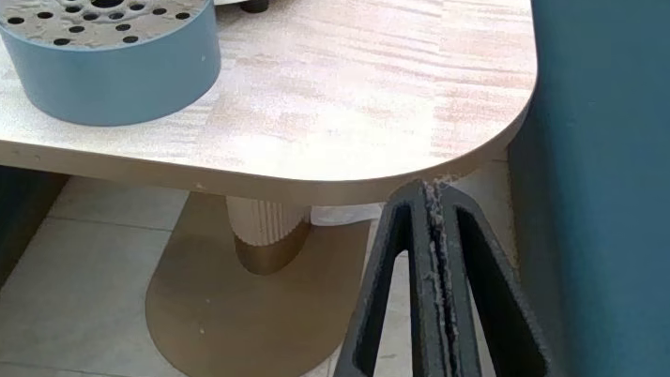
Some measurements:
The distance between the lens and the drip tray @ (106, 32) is 33.5 centimeters.
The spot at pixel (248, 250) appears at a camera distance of 116.0 centimeters.
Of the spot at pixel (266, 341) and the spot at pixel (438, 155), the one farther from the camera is the spot at pixel (266, 341).
